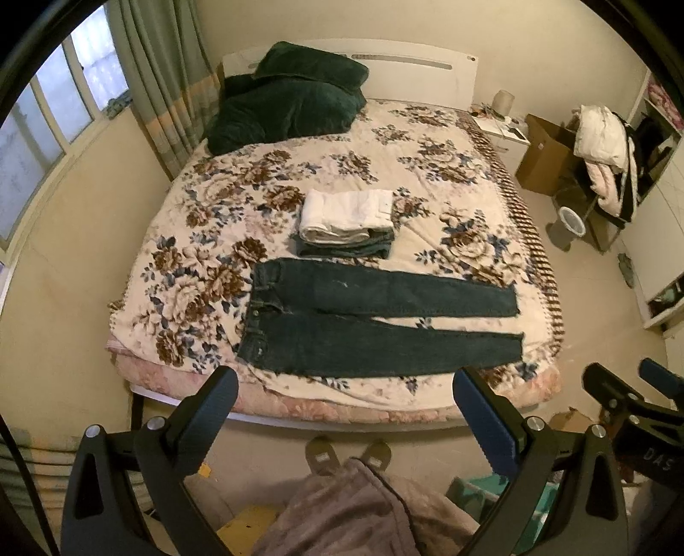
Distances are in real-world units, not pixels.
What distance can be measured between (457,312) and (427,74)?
5.592 feet

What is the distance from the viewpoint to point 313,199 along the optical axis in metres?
0.897

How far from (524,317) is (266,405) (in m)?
0.914

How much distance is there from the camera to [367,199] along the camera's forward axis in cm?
86.6

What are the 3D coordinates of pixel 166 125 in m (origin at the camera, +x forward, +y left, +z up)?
(1.040, 1.038, 0.962)

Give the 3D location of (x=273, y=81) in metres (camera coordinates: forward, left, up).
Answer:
(1.198, 0.439, 1.291)

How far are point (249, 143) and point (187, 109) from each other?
2.212ft

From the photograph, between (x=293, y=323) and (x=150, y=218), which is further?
(x=150, y=218)

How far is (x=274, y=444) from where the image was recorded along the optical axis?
1.030 meters

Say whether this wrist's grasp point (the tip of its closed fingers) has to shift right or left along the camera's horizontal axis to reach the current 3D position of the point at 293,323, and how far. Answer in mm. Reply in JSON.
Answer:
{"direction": "left", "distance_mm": 154}

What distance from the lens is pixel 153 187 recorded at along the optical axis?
46.49 inches

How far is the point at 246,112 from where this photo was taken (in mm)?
1167

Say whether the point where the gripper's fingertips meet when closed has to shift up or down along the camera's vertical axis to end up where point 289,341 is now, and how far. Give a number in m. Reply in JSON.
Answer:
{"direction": "down", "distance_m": 0.120}

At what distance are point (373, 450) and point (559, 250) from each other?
1.942m

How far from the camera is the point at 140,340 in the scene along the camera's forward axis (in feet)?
2.427

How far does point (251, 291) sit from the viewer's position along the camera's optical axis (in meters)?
0.830

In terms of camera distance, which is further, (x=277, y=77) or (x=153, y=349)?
(x=277, y=77)

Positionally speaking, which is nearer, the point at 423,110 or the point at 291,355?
the point at 291,355

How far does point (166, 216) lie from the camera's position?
0.997 meters

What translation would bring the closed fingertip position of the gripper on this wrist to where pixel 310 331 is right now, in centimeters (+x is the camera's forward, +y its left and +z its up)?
(63.7, 10.1, -8.9)

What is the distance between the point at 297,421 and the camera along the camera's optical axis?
2.546 feet

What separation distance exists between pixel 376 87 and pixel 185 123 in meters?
1.330

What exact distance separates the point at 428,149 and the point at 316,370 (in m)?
1.210

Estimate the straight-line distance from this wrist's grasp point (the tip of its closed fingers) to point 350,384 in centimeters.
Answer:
64.6

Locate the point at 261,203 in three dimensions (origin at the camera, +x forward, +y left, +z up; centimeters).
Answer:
(101.4, 34.3, 36.1)
